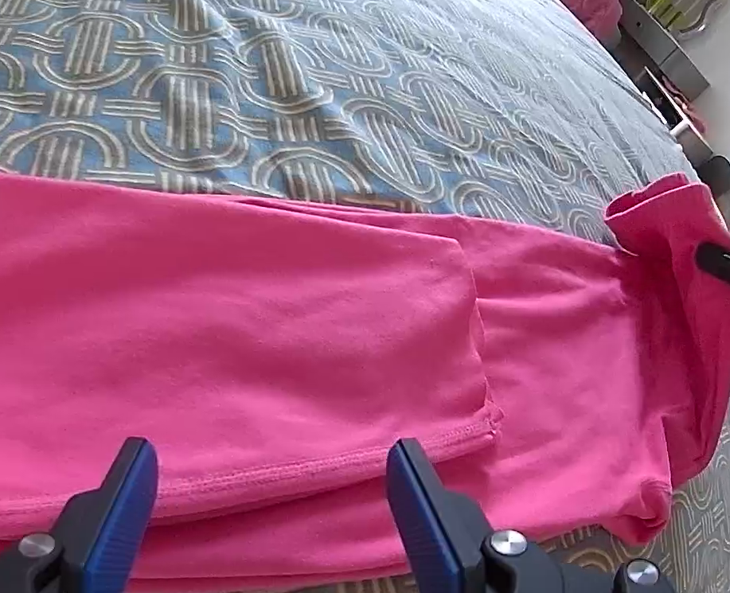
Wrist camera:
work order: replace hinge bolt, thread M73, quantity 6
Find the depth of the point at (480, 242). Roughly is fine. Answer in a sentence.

The estimated depth of the point at (480, 242) from the camera is 27cm.

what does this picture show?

a robot gripper's view of some folded pink fabric lying on a patterned bedspread.

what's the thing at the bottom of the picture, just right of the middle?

it's a black and blue gripper finger.

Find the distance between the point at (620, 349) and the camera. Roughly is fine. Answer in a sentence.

Measured from the camera, the point at (620, 349) is 30cm away.

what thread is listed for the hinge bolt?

M73

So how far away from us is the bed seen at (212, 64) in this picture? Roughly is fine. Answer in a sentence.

The estimated depth of the bed seen at (212, 64) from the camera is 26cm.

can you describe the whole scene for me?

a bright pink piece of clothing or fabric is laid out and partly folded on a bed with a blue, grey and beige patterned cover. two dark gripper fingers with blue inner sides poke in from the bottom, and another dark tip is by the fabric at the right edge. some furniture and clutter show in the top right corner.

